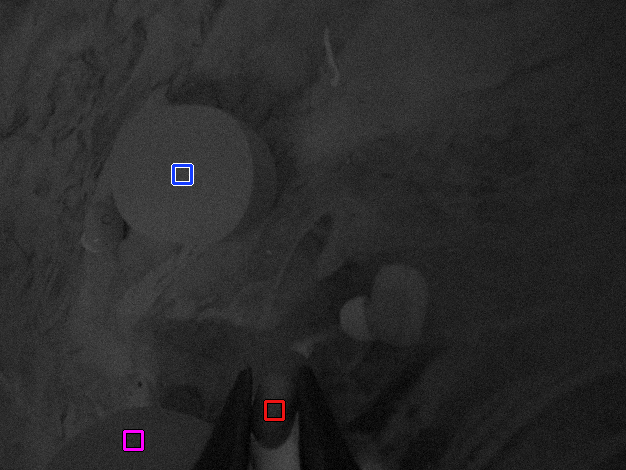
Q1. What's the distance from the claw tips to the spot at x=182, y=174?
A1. 73 mm.

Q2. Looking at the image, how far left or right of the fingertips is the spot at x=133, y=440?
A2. Left: 48 mm.

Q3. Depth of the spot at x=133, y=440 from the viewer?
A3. 90 mm.

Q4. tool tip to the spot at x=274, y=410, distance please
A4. 12 mm.

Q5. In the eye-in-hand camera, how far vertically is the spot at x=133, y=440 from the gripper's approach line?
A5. Down: 13 mm.

